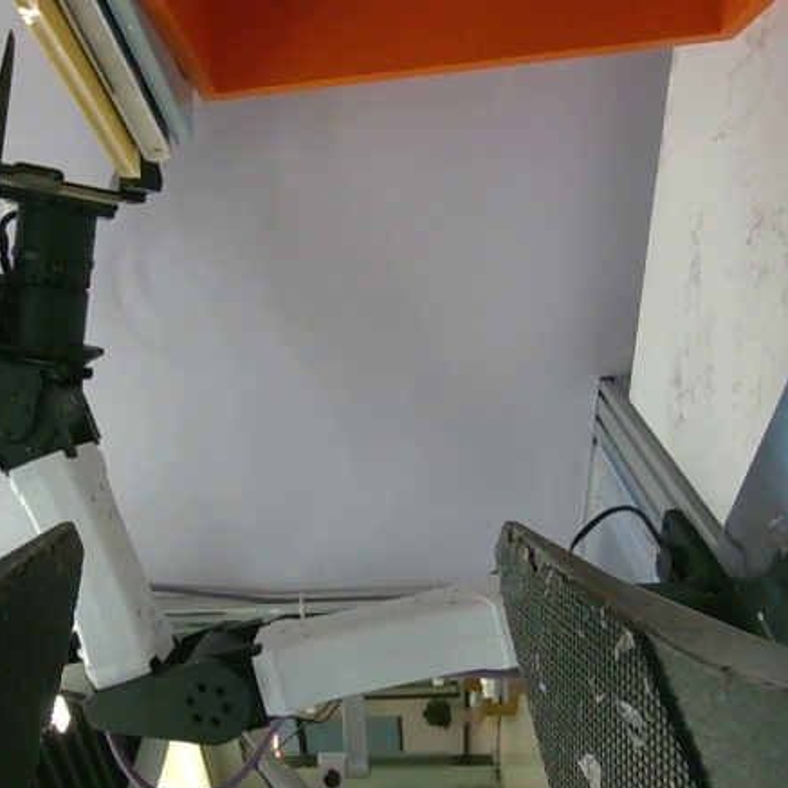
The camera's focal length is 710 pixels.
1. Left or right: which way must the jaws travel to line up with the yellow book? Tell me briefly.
Left, that's it.
